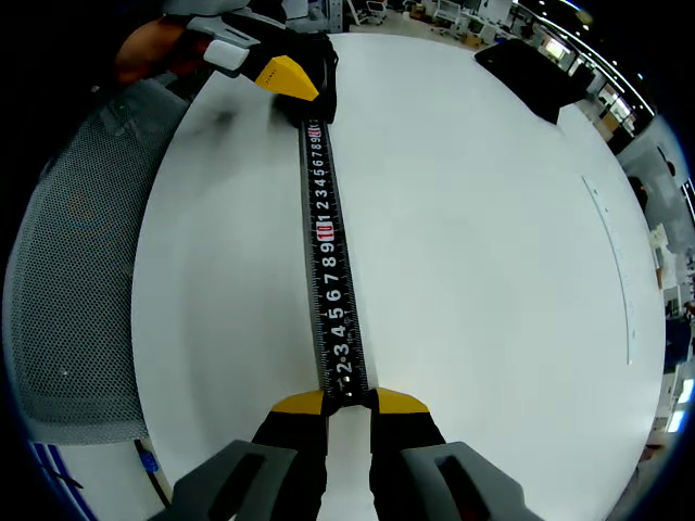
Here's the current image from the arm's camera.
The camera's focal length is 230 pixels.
I'd like to know the width of the tape measure near (333, 308). Round it. 0.02 m.
